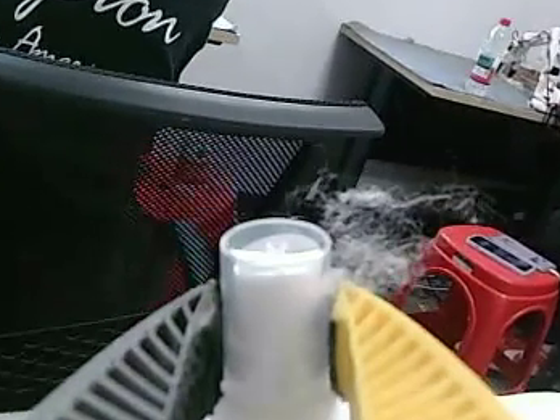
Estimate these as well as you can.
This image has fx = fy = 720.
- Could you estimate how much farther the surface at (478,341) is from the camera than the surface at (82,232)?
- 1.05 meters
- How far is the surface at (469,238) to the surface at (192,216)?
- 1.26 meters
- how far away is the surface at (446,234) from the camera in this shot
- 1.75 meters
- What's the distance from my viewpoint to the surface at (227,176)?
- 0.58 meters
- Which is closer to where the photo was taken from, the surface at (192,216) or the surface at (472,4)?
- The surface at (192,216)
